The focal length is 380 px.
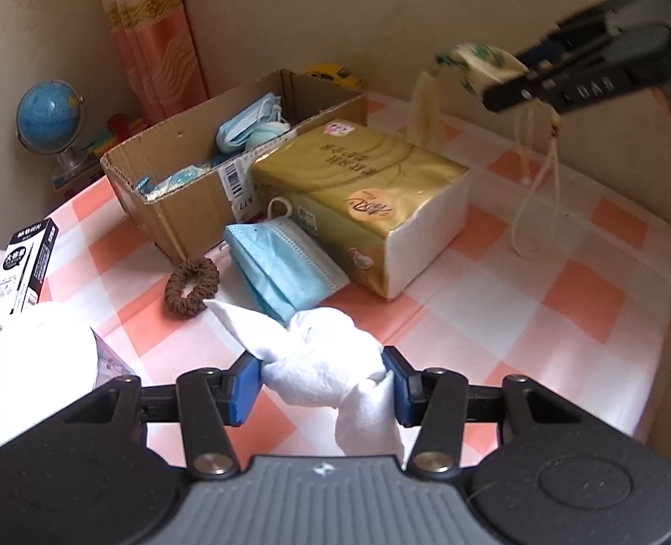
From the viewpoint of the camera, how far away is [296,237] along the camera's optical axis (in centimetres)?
24.8

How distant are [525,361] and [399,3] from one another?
0.411m

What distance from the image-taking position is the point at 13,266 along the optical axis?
0.285 meters

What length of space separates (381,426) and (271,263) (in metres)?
0.143

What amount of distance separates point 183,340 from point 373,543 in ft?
0.743

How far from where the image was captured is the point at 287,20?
0.505 metres

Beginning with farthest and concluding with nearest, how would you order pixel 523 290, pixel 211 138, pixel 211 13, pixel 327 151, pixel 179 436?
1. pixel 211 13
2. pixel 211 138
3. pixel 327 151
4. pixel 523 290
5. pixel 179 436

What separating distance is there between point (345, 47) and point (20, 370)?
20.93 inches

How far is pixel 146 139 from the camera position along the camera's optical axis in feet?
1.044

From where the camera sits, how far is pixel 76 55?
79.2 centimetres

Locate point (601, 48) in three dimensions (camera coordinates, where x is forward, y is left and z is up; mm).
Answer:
(136, -146, 119)

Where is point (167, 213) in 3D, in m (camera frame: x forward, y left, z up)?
(0.239, 0.116, 0.041)

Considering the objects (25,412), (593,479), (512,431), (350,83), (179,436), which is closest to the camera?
(593,479)

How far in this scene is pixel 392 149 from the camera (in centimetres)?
25.6

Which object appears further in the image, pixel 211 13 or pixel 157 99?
pixel 157 99

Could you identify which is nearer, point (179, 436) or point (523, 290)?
point (179, 436)

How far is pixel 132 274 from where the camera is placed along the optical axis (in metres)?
0.287

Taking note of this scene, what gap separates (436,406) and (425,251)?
0.166 m

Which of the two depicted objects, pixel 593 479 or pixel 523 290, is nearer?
pixel 593 479

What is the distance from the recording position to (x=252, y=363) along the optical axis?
13.2 centimetres

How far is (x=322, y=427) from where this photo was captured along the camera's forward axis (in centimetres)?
19.2

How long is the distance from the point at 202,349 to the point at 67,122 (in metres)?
0.937

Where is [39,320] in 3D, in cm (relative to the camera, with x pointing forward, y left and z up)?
(17.1, 17.6, -3.0)
